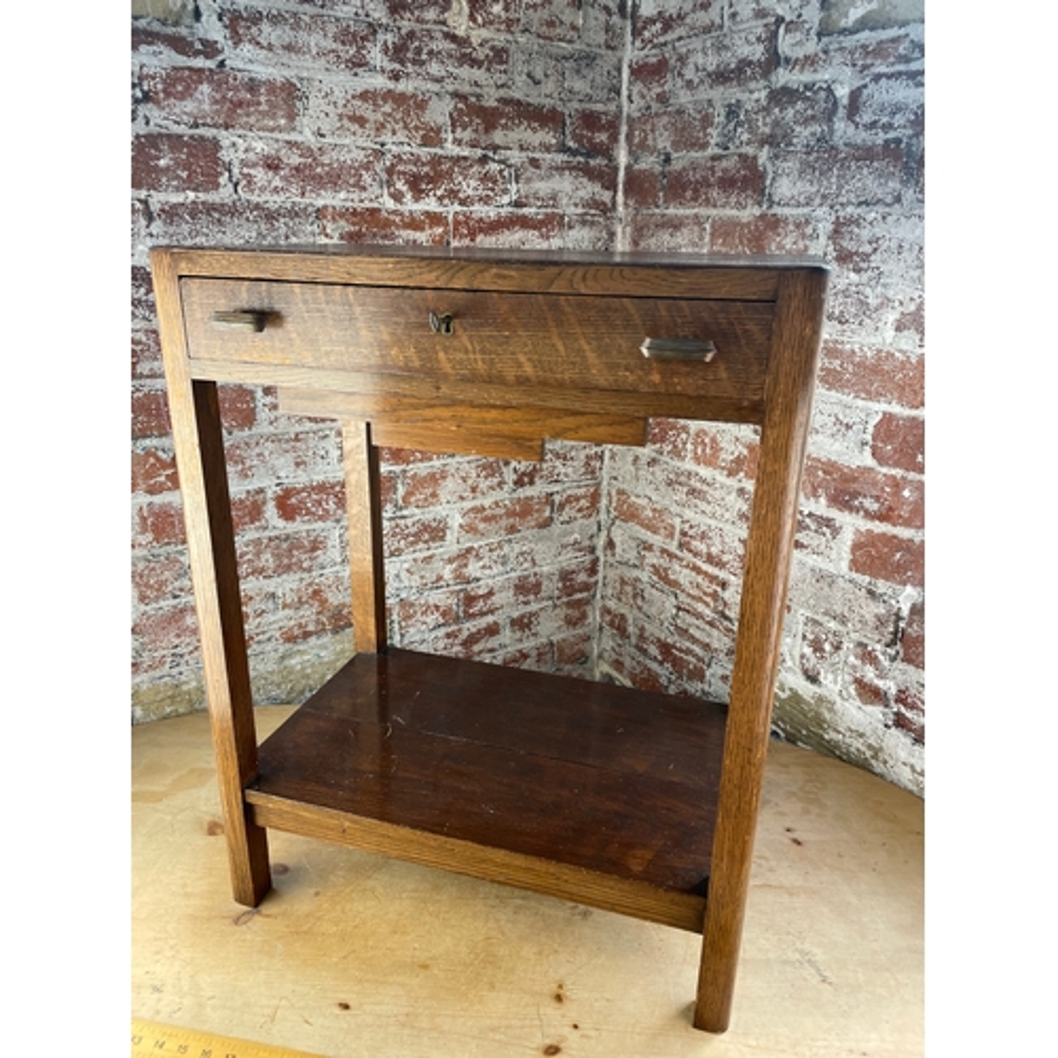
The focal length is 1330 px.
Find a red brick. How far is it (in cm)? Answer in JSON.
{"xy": [235, 223], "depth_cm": 151.3}
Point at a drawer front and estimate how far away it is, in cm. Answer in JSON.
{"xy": [483, 335], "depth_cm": 114.3}
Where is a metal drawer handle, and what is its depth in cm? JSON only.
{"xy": [678, 350], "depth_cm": 107.7}
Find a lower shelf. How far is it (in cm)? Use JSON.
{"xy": [504, 777], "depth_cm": 138.4}
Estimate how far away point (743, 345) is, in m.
1.07
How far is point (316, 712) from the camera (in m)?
1.50
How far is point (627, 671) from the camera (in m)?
1.93
